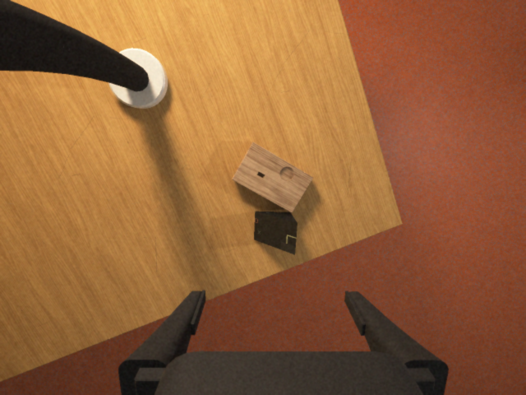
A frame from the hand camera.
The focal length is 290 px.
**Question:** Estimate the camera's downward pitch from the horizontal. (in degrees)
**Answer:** Roughly 77 degrees.

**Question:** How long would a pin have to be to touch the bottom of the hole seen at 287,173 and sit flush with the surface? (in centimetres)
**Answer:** Roughly 0.3 centimeters.

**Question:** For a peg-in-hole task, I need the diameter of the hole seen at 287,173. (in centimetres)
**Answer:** Roughly 2.5 centimeters.

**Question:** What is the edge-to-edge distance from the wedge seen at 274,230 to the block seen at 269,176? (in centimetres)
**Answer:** Roughly 0.6 centimeters.

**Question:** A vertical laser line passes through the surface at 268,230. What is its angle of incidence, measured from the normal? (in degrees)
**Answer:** Roughly 46 degrees.

